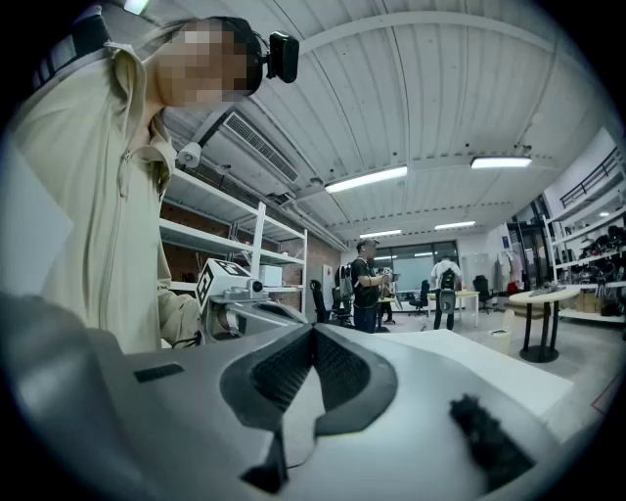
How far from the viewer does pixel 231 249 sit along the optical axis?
4.563 ft

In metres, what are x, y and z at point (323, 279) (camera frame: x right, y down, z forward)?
(0.163, 0.602, 2.951)

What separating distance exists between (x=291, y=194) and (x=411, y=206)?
107.57 inches

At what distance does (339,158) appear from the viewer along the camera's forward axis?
192.3 centimetres

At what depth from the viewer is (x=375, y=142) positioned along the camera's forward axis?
5.264 feet

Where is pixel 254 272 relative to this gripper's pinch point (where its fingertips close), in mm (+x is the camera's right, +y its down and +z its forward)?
(-594, 175, 1297)

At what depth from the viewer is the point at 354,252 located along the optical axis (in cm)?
484.6

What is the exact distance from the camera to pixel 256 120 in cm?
129.7

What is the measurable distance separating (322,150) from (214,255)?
6.394 ft

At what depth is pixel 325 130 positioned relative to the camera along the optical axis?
1.492 m

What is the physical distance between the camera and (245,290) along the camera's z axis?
0.206 m

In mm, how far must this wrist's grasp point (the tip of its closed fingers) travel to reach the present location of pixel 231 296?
134

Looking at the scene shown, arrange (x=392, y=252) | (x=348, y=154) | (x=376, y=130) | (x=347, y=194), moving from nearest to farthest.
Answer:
(x=376, y=130) → (x=348, y=154) → (x=347, y=194) → (x=392, y=252)

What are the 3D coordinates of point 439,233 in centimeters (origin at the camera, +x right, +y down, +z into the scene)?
(413.0, -54.1, 405.0)

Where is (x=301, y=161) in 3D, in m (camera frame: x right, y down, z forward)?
(-0.199, -1.297, 1.995)

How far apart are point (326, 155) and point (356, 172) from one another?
2.031 feet

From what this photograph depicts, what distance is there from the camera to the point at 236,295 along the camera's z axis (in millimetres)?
190

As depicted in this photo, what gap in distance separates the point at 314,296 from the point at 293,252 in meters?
1.190

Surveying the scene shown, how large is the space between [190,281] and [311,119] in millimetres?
2084

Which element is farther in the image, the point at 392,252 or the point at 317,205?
the point at 392,252

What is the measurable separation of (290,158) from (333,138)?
65.7 centimetres

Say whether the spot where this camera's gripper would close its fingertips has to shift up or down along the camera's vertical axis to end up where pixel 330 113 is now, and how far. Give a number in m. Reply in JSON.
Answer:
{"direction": "up", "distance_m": 1.534}

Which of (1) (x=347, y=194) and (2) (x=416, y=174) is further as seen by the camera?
(1) (x=347, y=194)

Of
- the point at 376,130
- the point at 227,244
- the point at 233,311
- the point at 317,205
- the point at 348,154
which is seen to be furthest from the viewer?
the point at 317,205

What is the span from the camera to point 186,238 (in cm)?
103.7

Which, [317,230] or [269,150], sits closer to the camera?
[269,150]

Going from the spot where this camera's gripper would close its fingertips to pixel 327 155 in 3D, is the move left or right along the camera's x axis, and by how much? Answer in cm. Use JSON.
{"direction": "right", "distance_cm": 17.5}
